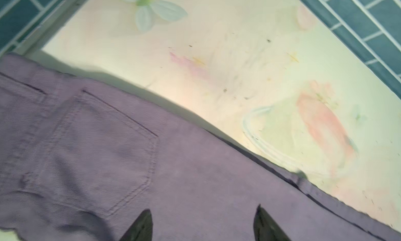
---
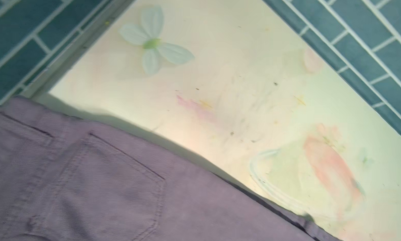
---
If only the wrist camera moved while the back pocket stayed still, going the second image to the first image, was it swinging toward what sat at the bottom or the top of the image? the bottom
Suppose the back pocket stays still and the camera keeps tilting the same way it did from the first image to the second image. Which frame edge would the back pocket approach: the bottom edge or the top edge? the bottom edge
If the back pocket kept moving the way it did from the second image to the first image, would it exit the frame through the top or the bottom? the top
